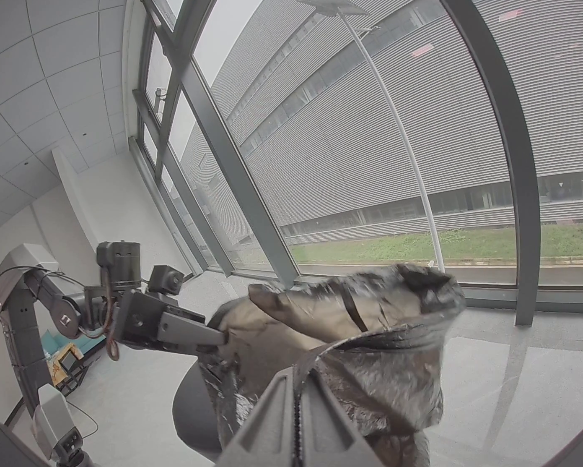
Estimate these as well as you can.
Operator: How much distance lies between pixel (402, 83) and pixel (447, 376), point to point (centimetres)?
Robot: ~96.0 centimetres.
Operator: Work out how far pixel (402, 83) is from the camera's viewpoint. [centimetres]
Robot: ~59.8 centimetres.
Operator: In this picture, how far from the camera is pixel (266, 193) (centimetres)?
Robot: ~143.9 centimetres.
